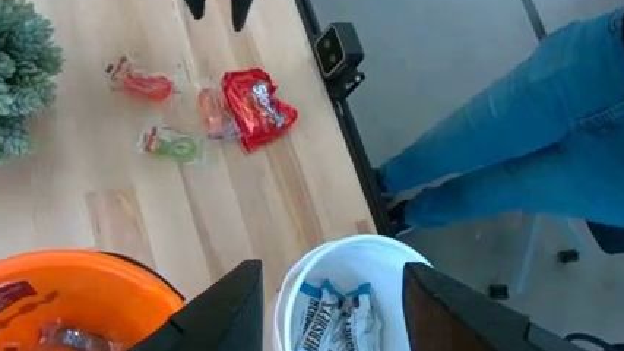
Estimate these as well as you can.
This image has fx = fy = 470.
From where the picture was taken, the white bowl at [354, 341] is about forty-two centimetres away.
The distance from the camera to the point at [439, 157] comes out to one hundred twenty centimetres.
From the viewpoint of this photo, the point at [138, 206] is forty-two centimetres away.
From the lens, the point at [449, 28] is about one hundred ninety-eight centimetres away.
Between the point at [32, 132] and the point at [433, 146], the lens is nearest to the point at [32, 132].
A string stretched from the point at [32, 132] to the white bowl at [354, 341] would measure thirty-four centimetres.
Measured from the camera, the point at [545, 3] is two hundred thirty-two centimetres away.
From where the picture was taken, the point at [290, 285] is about thirty-four centimetres away.
